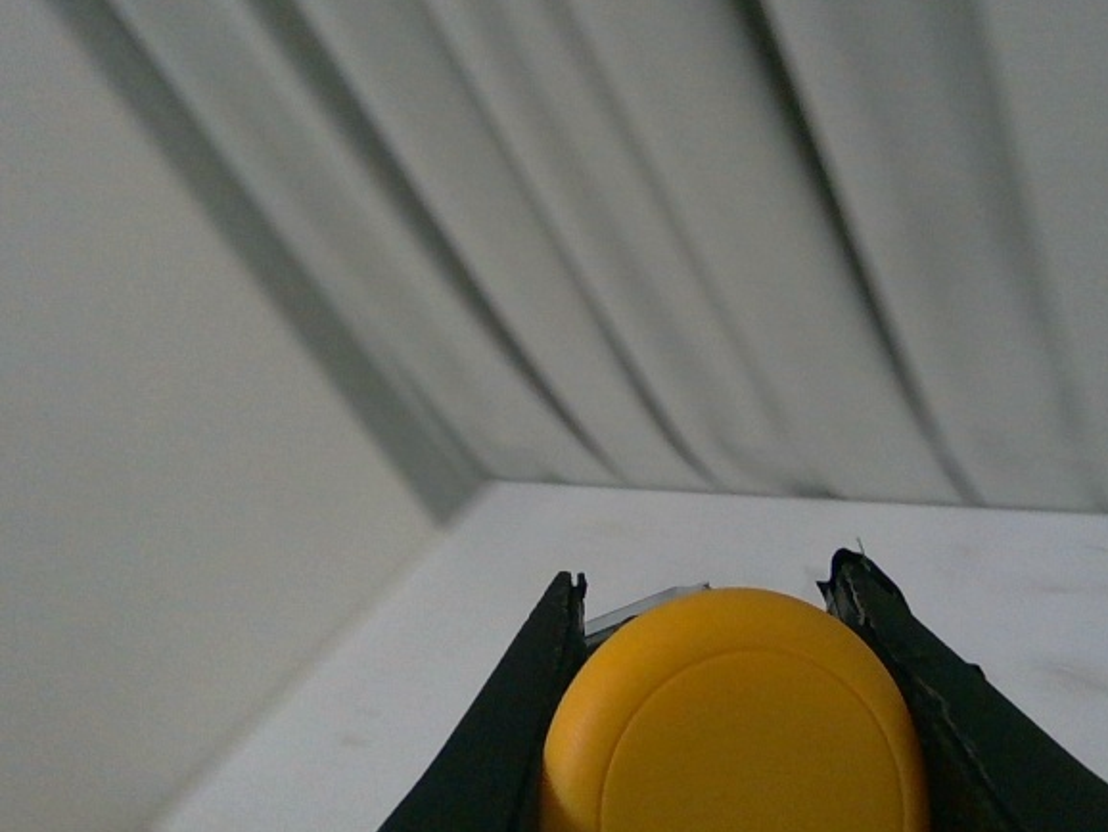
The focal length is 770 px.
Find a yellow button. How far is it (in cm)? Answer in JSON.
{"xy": [735, 729], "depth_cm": 7.0}
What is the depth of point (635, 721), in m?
0.069
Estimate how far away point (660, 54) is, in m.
0.399
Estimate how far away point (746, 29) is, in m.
0.375
